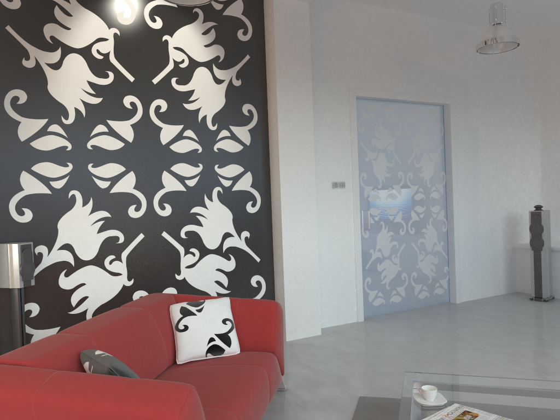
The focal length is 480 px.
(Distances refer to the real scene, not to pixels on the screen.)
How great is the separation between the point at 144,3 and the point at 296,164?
6.49ft

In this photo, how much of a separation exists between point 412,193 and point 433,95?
3.96 ft

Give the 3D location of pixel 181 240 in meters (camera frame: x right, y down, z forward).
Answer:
(-0.89, 0.27, 4.38)

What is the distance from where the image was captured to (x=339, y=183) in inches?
205

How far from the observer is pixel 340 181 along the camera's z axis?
5.20 meters

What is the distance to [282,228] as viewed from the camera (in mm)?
4649

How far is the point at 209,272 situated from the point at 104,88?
6.05 feet

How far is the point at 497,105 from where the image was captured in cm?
641

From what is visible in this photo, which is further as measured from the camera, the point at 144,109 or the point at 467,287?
the point at 467,287

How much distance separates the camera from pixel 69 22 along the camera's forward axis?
395cm

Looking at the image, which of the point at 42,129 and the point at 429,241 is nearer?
the point at 42,129

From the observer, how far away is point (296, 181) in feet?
15.5

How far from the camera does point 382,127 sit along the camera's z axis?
5607 mm

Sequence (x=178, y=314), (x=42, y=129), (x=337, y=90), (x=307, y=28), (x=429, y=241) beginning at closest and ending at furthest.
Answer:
(x=178, y=314)
(x=42, y=129)
(x=307, y=28)
(x=337, y=90)
(x=429, y=241)

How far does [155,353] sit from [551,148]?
616 cm

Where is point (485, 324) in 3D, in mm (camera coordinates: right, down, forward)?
(2115, 1180, 4995)

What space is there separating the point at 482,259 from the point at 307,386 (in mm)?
3723

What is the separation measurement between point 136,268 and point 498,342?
3297 mm

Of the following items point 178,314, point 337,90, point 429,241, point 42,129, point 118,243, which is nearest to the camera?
point 178,314

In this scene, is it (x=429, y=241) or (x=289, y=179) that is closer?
(x=289, y=179)

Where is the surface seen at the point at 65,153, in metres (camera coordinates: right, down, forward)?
(-1.74, -0.45, 3.93)

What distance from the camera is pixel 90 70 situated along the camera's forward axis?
4.02m

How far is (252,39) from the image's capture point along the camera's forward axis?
15.5 ft
